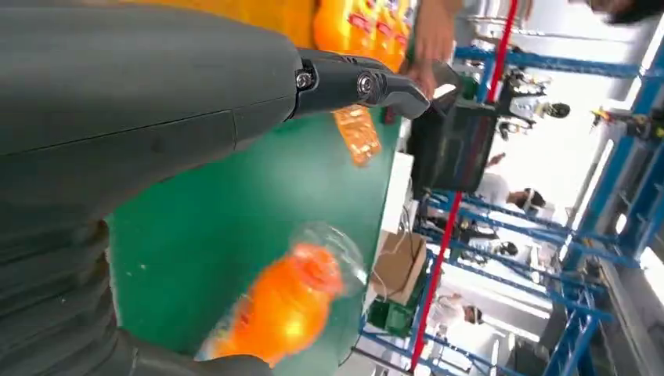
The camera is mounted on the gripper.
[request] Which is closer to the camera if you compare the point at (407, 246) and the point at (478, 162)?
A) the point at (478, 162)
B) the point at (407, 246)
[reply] B)
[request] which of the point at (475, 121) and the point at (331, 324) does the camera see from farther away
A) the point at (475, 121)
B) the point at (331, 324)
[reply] A)
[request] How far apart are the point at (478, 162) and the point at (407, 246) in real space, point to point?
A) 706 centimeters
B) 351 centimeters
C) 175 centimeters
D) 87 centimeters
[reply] D)
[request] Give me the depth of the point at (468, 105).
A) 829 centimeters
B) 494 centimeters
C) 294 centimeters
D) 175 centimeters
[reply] D)
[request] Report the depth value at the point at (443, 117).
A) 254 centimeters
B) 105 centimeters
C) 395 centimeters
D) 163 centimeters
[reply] B)
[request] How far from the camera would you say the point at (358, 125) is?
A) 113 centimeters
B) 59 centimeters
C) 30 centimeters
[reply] B)
